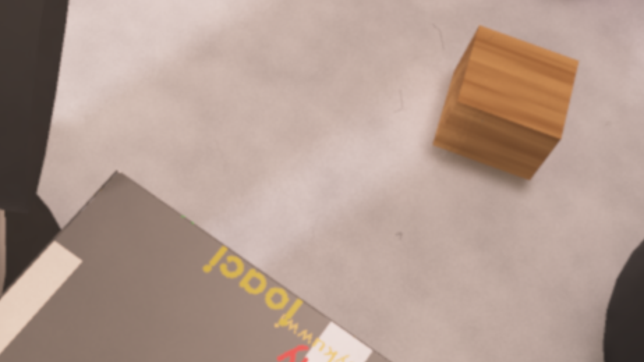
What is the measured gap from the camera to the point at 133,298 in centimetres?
25.6

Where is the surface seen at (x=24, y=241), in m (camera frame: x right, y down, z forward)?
(-0.095, 0.019, 0.377)

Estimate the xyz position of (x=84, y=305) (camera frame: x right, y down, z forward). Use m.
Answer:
(-0.051, 0.027, 0.252)

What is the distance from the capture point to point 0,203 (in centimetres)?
24.2

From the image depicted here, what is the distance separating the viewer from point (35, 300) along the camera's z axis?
250 millimetres

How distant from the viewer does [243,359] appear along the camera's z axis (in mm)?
254

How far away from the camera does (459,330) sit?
43.5 centimetres

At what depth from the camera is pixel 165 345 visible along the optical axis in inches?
9.92

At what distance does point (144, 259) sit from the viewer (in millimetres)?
261

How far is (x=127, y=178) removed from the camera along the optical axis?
270mm

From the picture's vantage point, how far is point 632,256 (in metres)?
0.459
